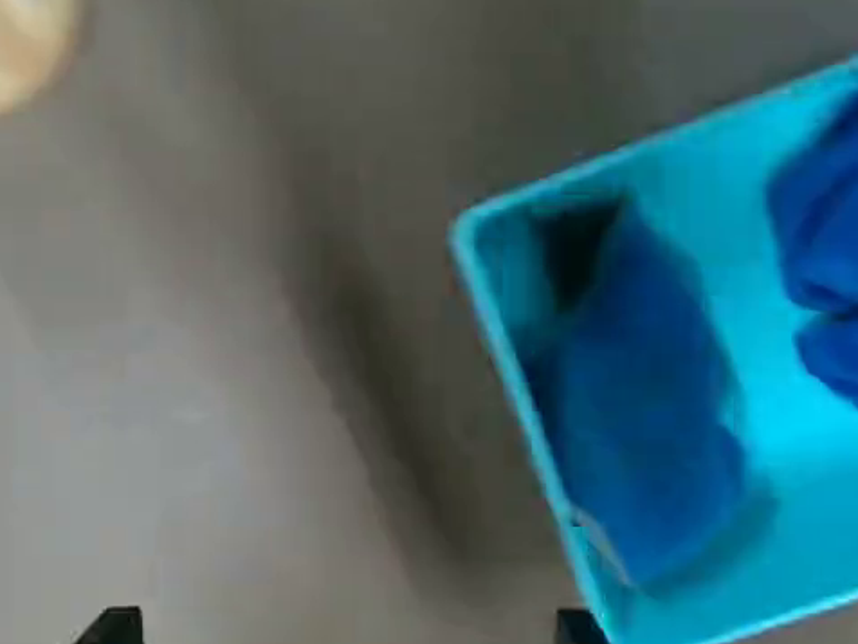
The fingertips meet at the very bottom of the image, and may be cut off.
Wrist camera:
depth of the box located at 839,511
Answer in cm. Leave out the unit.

39.0

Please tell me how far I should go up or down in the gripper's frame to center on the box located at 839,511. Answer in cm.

4.6 down

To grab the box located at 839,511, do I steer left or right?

right

